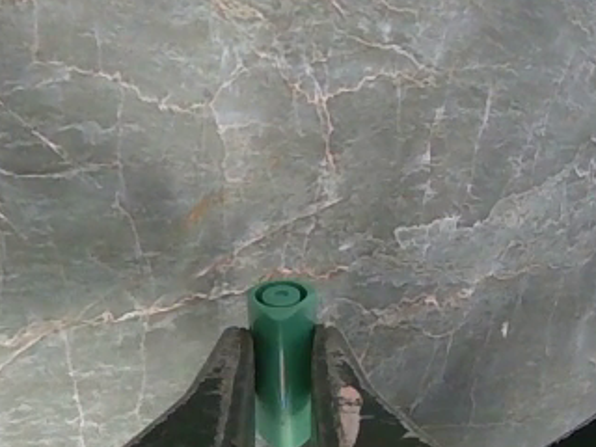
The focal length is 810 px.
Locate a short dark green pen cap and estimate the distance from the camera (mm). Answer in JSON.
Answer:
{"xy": [282, 336], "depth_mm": 137}

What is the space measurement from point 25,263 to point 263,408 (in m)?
0.05

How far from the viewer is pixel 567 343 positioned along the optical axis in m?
0.25

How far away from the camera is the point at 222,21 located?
5.73 inches

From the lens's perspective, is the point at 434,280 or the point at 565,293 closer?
the point at 434,280

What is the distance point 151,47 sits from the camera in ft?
0.46

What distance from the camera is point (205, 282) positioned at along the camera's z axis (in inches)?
6.56

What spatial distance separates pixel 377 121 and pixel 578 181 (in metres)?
0.08

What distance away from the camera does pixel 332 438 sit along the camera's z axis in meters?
0.09

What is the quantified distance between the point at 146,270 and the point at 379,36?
0.218 feet

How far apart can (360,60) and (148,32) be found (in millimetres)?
46

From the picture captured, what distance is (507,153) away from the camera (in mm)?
200

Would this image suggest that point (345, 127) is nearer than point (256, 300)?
No

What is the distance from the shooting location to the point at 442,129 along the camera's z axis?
0.608 ft

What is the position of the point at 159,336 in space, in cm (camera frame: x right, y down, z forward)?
(-2.9, 2.3, 16.6)

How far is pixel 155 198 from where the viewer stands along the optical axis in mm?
153

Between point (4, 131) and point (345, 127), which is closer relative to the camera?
point (4, 131)

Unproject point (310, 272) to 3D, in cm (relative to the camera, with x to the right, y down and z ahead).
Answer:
(0.3, 1.1, 18.1)
